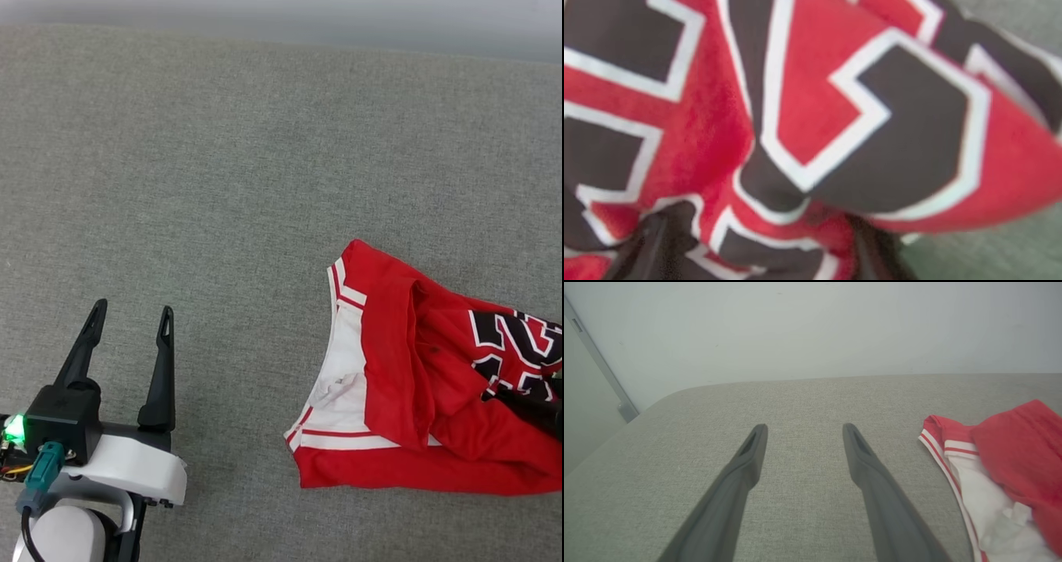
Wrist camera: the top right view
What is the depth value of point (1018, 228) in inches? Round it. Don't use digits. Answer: three inches
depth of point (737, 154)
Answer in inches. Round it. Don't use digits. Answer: four inches
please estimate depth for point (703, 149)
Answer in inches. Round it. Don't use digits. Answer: three inches
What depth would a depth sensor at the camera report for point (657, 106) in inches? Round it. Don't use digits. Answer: three inches
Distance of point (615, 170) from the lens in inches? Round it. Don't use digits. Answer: three inches
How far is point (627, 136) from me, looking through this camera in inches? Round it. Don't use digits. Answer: three inches
